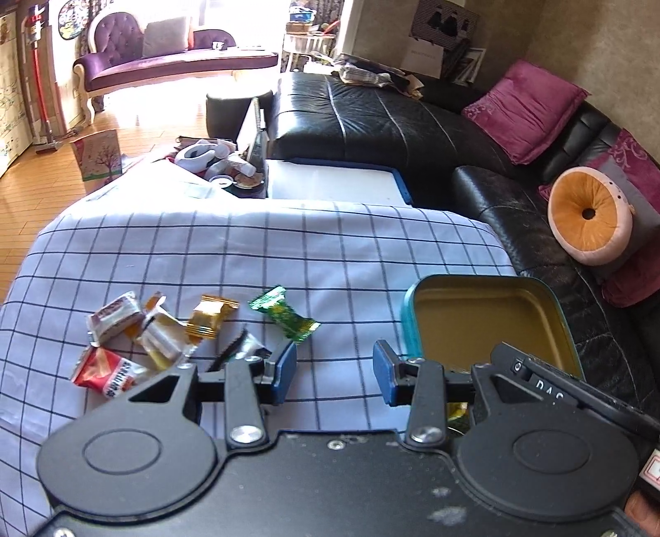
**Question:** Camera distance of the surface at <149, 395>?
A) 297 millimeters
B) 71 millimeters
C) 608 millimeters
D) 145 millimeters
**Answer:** B)

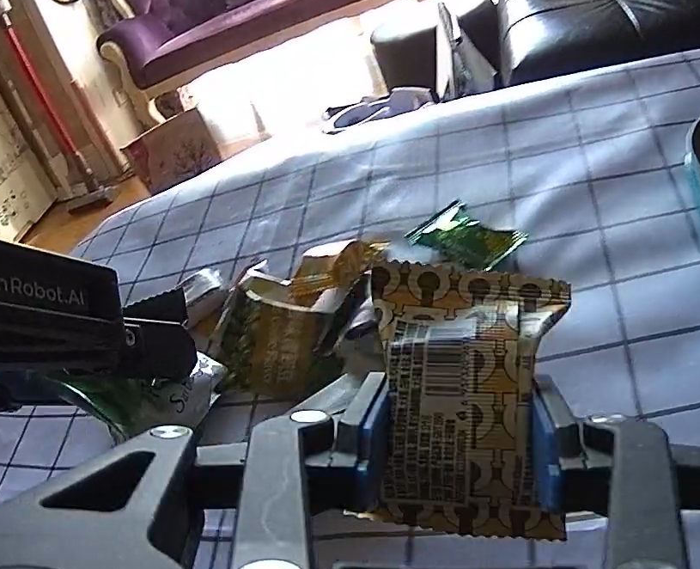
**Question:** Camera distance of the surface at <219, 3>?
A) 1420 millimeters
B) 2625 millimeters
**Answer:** B)

